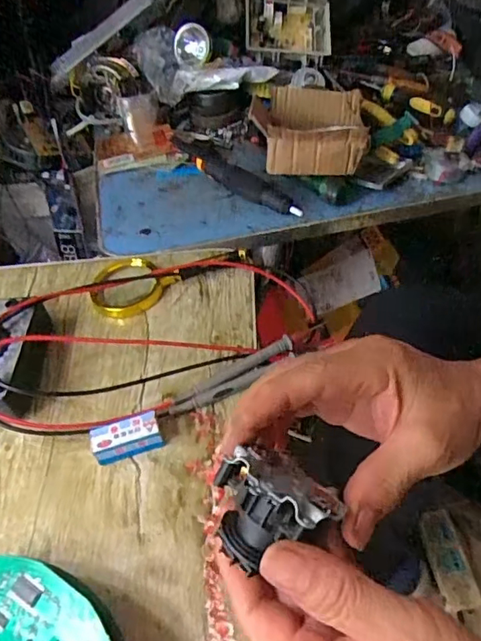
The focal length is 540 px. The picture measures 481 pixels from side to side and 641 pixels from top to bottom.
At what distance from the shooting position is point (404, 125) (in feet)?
2.044

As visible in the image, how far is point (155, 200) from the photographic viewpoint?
647 mm

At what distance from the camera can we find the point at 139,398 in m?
0.443

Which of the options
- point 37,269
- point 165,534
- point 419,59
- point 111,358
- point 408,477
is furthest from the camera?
point 419,59

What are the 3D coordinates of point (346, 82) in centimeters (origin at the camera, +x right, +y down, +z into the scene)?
(14.6, -32.8, 72.6)

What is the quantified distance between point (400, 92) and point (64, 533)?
65.5cm

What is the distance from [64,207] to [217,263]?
1.540ft

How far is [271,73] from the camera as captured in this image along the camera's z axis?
2.349 feet

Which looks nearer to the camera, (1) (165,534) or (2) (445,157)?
(1) (165,534)

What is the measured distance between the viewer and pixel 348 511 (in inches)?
10.26

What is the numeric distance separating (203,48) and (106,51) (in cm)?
15.9

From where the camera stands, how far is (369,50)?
32.24 inches

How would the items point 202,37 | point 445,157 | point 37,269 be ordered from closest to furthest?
1. point 37,269
2. point 445,157
3. point 202,37

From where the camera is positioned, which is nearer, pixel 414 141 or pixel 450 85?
pixel 414 141

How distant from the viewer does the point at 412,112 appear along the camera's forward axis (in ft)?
2.243

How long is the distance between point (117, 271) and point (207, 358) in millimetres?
144

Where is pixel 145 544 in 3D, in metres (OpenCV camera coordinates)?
(-0.063, 0.150, 0.366)

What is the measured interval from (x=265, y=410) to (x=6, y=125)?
2.832 ft

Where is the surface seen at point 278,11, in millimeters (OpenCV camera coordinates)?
(55, -444, 763)

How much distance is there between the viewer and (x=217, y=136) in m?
0.732

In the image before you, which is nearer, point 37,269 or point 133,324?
point 133,324

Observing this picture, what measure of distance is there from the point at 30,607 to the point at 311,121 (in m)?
0.536

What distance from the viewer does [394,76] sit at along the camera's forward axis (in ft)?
2.372
